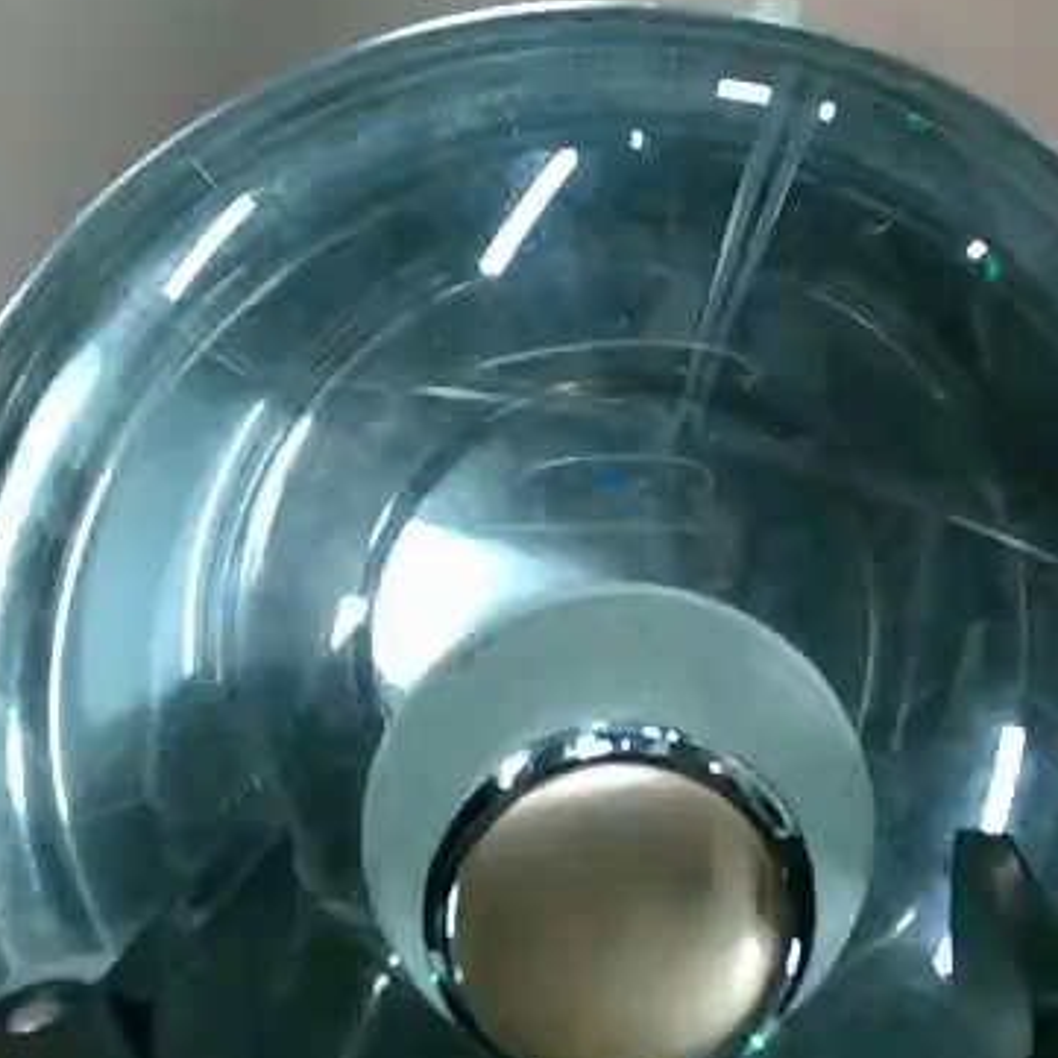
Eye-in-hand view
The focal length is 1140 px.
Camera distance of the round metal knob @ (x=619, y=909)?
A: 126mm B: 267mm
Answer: A
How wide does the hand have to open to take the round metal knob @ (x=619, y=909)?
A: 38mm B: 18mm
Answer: A
